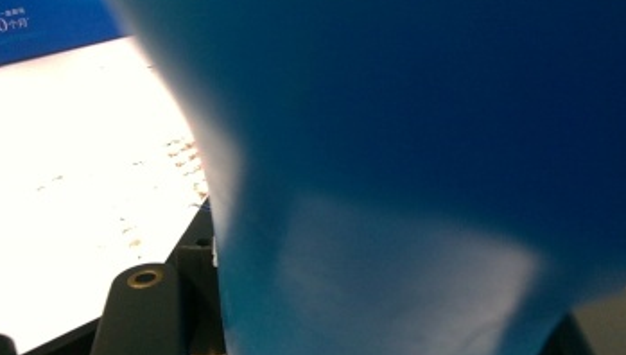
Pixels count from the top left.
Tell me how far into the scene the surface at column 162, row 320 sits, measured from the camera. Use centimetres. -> Approx. 6.4 cm
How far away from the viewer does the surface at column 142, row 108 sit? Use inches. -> Approx. 11.0 in
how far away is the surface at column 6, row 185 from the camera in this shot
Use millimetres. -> Approx. 215 mm
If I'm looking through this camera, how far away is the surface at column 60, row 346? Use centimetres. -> Approx. 6.6 cm
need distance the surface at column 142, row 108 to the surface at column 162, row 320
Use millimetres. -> Approx. 249 mm
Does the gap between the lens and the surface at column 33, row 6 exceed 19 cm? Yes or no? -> Yes
